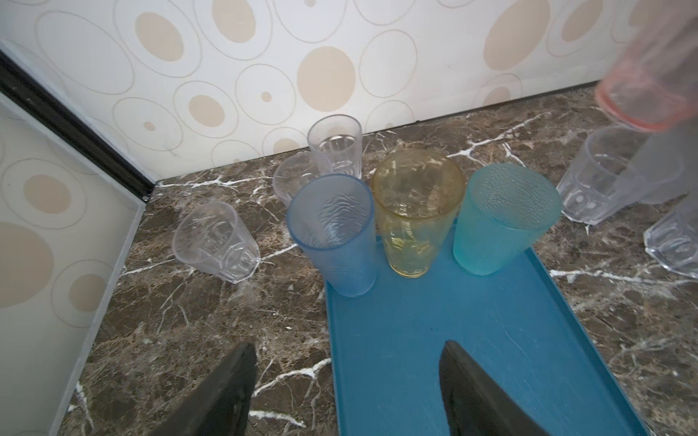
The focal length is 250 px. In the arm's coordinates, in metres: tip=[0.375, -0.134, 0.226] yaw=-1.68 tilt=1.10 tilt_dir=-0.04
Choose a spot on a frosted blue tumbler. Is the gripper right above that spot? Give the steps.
Frosted blue tumbler: pixel (524, 206)
Where the gripper would land: (370, 391)
Gap right in the picture: about 0.170 m
Gap up in the picture: about 0.139 m
Picture right, in the arm's axes = (cos(yaw), sin(yaw)) = (cos(-1.68), sin(-1.68)) = (-0.109, -0.994)
Picture up, in the arm's axes = (-sin(yaw), cos(yaw)) = (0.994, -0.109)
Move = gap right * picture right + gap up * picture up = 0.170 * (-0.109, -0.994) + 0.139 * (0.994, -0.109) = (0.120, -0.184) m
Target = tip + move = (0.375, -0.134) + (0.120, -0.184) = (0.495, -0.318) m
Distance to move = sqrt(0.120^2 + (-0.184)^2) = 0.220 m
Lined up (within 0.02 m)? 0.220 >= 0.02, so no
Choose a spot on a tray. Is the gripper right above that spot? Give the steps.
Tray: pixel (505, 314)
Where the gripper would land: (370, 391)
Gap right in the picture: about 0.161 m
Gap up in the picture: about 0.067 m
Picture right, in the arm's axes = (cos(yaw), sin(yaw)) = (cos(-1.68), sin(-1.68)) = (-0.109, -0.994)
Picture up, in the arm's axes = (-sin(yaw), cos(yaw)) = (0.994, -0.109)
Move = gap right * picture right + gap up * picture up = 0.161 * (-0.109, -0.994) + 0.067 * (0.994, -0.109) = (0.049, -0.167) m
Target = tip + move = (0.375, -0.134) + (0.049, -0.167) = (0.424, -0.301) m
Distance to move = sqrt(0.049^2 + (-0.167)^2) = 0.174 m
Lined up (within 0.02 m)? 0.174 >= 0.02, so no
